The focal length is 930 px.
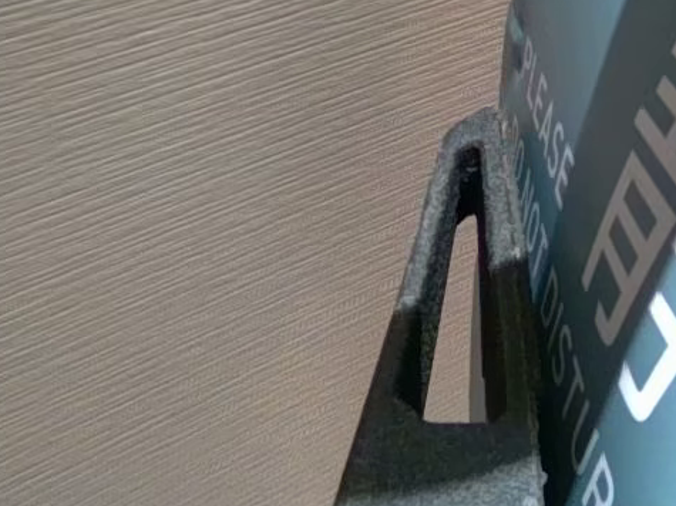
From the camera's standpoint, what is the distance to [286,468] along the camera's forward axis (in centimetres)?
19.6

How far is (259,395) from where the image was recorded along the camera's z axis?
0.598 ft

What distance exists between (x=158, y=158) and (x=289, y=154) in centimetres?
2.3

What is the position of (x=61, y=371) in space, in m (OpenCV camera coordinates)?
(-0.043, 0.019, 0.156)

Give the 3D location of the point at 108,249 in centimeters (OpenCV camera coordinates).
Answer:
(-3.5, -0.1, 14.9)

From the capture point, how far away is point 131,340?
0.160 meters

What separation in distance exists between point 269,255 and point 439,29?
0.164ft

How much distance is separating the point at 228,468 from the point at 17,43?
0.094 metres

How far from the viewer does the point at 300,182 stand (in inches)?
6.39

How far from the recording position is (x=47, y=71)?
0.428ft

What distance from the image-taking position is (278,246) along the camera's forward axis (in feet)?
0.546

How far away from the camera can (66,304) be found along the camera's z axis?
15.0 cm

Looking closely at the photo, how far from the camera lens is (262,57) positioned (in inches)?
5.77

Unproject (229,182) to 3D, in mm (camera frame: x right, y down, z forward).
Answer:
(-17, -12, 155)

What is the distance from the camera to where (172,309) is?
0.529 ft
